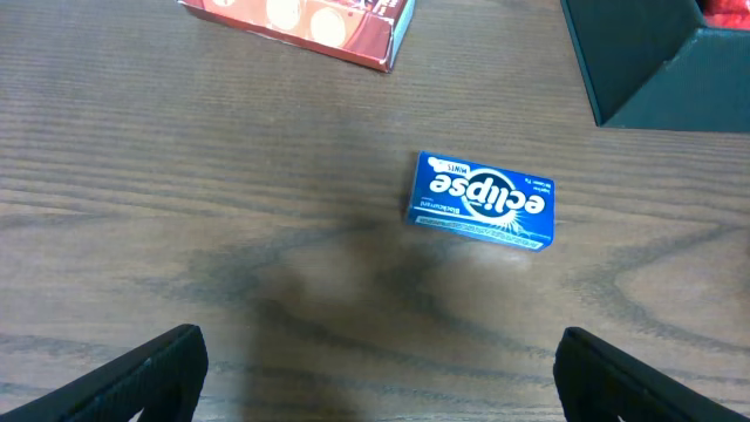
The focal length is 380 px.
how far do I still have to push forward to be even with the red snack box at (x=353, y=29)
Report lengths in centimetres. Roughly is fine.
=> 18
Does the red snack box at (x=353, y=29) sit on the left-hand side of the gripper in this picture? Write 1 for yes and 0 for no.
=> 1
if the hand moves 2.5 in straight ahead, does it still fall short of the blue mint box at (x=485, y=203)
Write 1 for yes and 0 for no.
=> 1
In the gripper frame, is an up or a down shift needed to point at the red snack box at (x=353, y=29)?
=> up
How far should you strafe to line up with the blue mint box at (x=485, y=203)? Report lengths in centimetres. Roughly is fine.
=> 6 to the right
